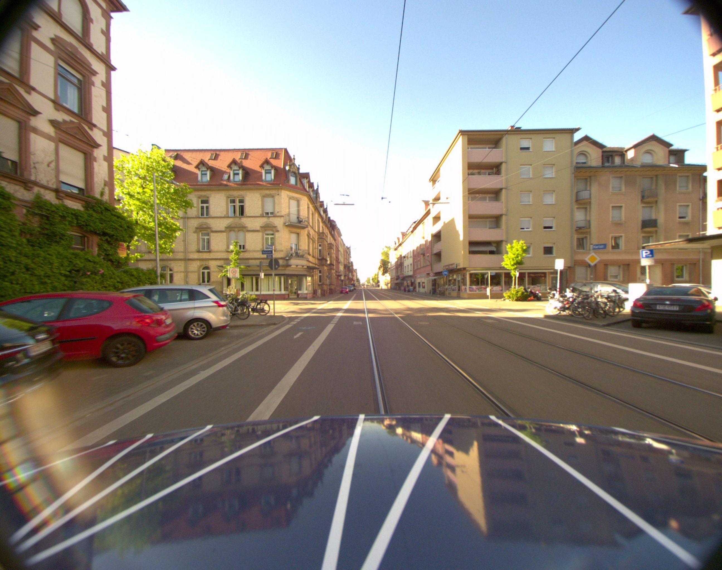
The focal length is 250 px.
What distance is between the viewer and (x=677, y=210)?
27.3 meters

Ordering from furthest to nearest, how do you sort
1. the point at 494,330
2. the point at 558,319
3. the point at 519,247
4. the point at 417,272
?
the point at 417,272, the point at 519,247, the point at 558,319, the point at 494,330

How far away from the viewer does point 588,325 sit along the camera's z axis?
961 centimetres

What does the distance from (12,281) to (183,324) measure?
16.6 ft

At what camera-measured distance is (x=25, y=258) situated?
7.58 metres

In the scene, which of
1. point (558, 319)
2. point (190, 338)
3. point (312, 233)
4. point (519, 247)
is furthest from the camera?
point (312, 233)

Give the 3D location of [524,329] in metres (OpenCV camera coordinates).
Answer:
(5.94, 1.53, 9.32)

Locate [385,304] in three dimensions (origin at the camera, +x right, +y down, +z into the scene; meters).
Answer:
(1.91, 1.38, 20.79)

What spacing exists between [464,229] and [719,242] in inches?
647

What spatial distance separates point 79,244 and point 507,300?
29.7m

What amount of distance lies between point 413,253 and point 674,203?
1452 inches

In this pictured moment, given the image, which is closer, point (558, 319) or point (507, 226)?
point (558, 319)

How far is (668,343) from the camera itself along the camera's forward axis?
715 cm

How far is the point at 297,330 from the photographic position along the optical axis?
9825mm

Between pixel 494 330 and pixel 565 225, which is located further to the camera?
pixel 565 225

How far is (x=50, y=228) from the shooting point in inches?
395

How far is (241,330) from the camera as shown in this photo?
9.70m

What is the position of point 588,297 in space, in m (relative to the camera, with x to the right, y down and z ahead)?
(9.55, 0.41, 10.69)

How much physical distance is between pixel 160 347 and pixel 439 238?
37.4 m

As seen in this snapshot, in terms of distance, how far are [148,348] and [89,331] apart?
3.06 ft

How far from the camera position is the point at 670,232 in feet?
89.5

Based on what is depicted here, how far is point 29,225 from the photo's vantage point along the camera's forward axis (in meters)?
9.54

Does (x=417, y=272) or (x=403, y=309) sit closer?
(x=403, y=309)
